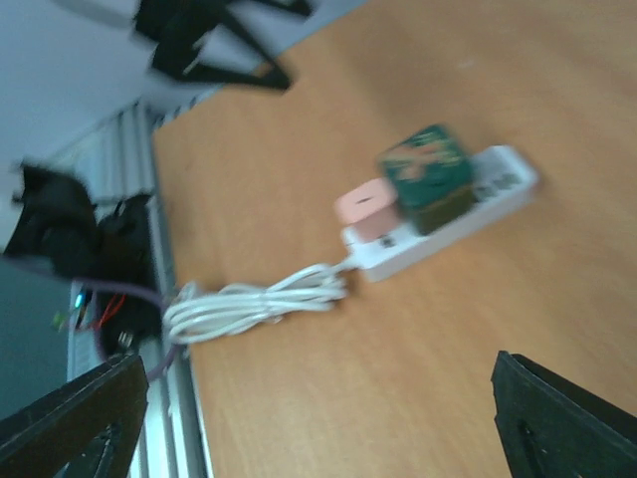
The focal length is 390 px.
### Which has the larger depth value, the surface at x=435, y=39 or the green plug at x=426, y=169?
surface at x=435, y=39

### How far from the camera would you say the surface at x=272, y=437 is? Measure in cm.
31.8

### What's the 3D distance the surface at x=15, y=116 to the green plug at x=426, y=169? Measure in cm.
63.8

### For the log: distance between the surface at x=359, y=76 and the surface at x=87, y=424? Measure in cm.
46.4

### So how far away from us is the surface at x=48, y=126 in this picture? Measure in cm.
62.0

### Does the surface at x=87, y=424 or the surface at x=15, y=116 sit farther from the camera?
surface at x=15, y=116

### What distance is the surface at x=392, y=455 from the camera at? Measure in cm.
28.2

